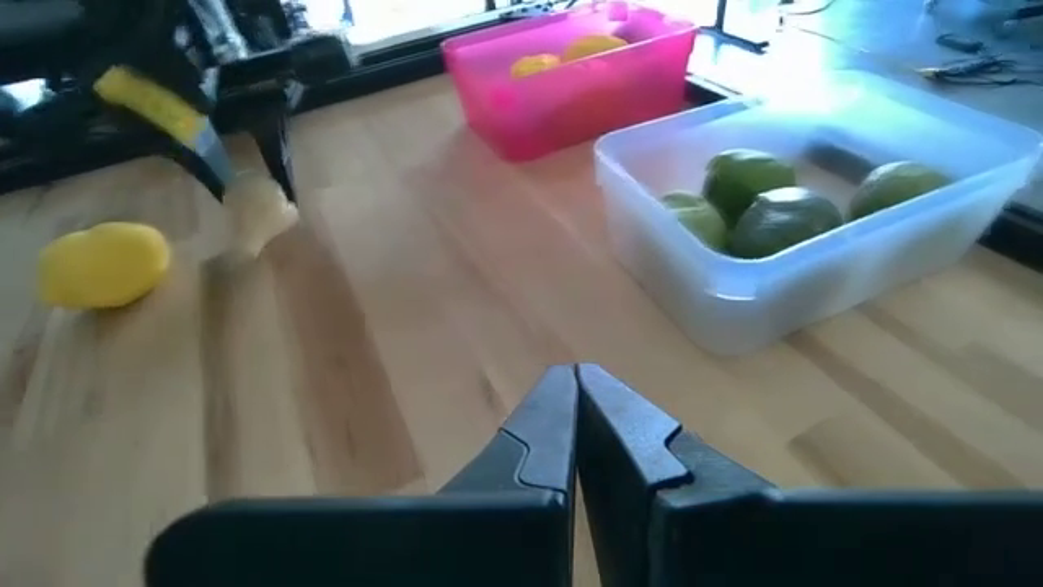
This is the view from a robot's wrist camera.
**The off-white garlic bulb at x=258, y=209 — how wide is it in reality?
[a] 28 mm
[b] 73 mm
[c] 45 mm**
[c] 45 mm

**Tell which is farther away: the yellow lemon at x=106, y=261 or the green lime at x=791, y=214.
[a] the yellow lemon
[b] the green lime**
[a] the yellow lemon

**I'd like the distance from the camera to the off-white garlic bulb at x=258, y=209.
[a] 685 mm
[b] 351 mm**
[b] 351 mm

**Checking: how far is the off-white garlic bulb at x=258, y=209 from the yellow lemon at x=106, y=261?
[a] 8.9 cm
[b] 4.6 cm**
[a] 8.9 cm

